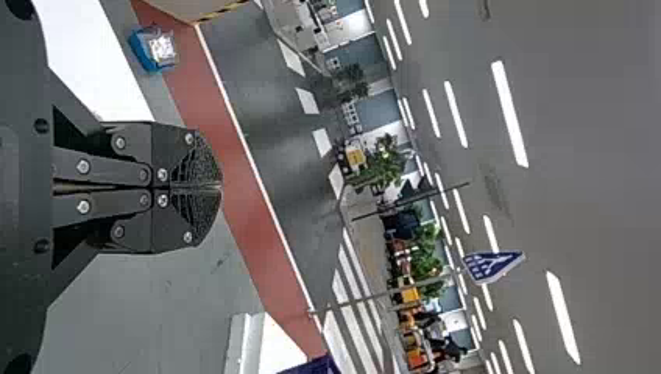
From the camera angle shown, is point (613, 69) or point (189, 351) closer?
point (189, 351)

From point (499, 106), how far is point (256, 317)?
381.6 cm

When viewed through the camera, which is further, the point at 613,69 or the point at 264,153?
the point at 264,153

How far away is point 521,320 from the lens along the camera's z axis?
6680 mm

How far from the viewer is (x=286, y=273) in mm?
3141

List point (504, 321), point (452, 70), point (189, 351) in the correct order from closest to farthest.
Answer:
point (189, 351)
point (452, 70)
point (504, 321)

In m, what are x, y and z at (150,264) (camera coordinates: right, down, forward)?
(-0.849, 0.361, 1.542)

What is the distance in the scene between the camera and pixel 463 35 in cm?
459.5

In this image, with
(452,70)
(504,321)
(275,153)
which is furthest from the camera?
(504,321)

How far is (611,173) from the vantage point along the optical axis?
254.2 centimetres

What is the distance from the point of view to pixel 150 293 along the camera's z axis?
148.0cm

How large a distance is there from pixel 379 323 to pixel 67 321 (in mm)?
6416

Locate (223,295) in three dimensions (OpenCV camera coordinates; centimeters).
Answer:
(-66.7, 65.4, 201.0)

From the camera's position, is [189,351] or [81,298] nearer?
[81,298]

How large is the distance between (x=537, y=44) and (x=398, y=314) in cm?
793.0

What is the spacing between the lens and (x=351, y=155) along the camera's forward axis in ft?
29.84

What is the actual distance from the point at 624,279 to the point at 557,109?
1.55 m

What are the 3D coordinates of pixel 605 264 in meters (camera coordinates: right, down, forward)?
(2.454, 0.715, 3.047)

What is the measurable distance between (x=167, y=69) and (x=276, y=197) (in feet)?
5.53

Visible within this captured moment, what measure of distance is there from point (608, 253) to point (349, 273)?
357.0 centimetres

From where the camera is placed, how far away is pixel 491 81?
13.839ft

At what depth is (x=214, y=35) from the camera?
11.081 ft

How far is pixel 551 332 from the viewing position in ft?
16.98
